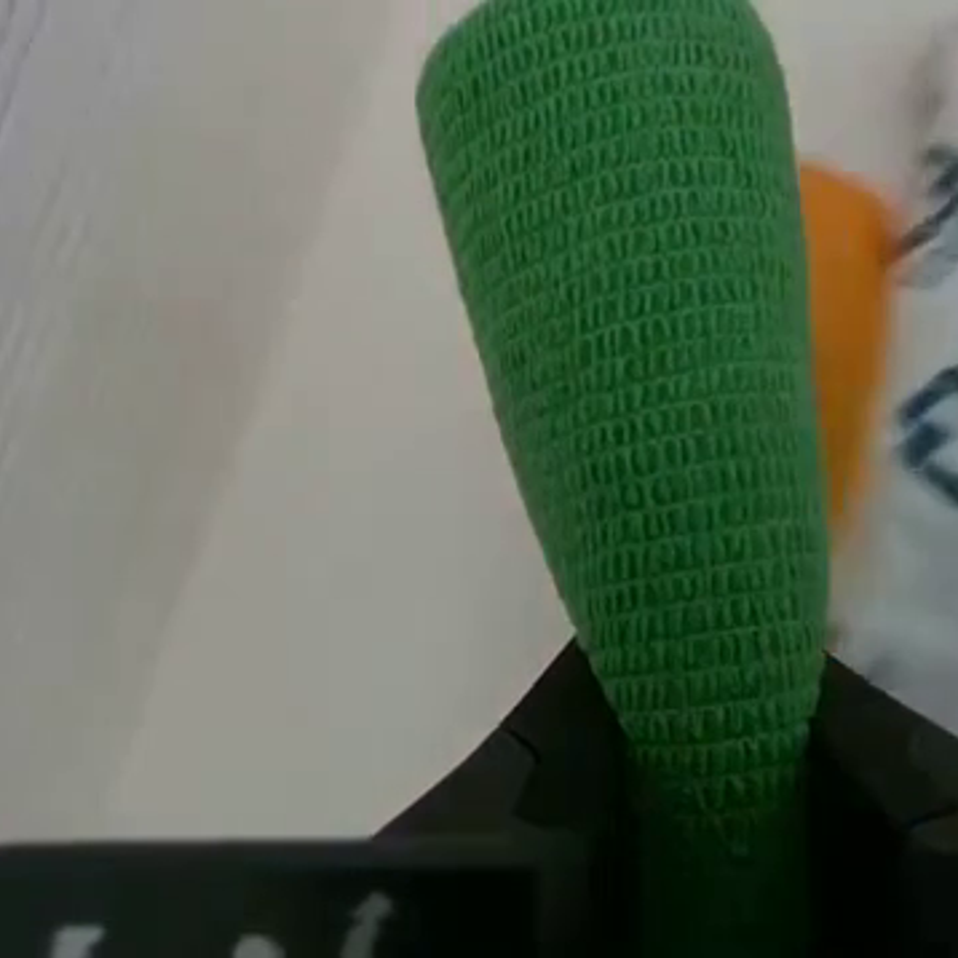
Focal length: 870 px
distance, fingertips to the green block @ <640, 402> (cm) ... 4.5
